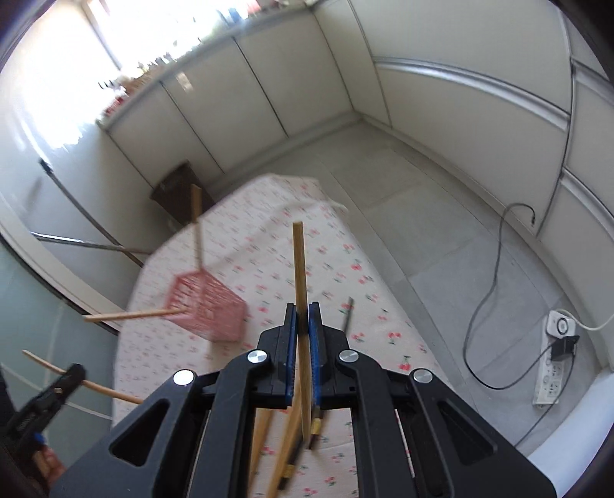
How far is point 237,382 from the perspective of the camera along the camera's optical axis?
0.211 ft

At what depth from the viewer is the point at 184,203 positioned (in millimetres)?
979

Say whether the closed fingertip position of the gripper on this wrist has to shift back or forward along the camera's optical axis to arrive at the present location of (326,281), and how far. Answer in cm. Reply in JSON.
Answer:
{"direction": "forward", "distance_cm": 20.7}

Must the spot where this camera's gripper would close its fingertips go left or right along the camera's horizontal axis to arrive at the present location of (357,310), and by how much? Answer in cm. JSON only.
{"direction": "right", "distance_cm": 6.8}

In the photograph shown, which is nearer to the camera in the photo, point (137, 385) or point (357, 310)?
point (357, 310)

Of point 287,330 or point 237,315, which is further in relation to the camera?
point 237,315

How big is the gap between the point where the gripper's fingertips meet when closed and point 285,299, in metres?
0.220

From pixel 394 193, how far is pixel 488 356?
0.593 meters

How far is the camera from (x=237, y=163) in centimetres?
120.7

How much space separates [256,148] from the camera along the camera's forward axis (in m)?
1.176

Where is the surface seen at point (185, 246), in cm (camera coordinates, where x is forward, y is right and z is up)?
(54.7, -29.7, 1.6)

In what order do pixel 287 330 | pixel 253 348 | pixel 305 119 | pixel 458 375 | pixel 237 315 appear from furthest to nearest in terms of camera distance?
pixel 305 119
pixel 458 375
pixel 237 315
pixel 253 348
pixel 287 330

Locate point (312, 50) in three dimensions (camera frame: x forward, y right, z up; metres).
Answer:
(0.842, 0.048, 0.999)

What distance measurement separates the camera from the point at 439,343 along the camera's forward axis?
0.434 meters

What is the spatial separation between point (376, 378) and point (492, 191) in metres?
0.679

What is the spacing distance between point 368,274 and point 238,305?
19.8cm

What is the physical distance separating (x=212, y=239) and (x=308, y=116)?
37.59 inches

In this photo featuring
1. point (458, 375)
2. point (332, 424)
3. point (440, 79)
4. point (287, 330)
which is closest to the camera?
point (287, 330)

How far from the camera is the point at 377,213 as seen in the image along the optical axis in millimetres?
733

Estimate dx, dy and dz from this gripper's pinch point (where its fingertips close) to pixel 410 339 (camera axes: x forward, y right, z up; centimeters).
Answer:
(11.1, 12.3, -6.4)

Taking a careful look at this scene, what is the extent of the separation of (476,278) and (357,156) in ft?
2.397

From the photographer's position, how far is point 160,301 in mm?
468

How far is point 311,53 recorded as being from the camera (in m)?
0.854

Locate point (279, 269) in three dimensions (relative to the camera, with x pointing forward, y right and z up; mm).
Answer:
(386, -39, -27)

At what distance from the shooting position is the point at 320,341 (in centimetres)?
8.9

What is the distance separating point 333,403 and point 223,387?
35 mm

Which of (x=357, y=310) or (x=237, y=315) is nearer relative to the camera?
(x=357, y=310)
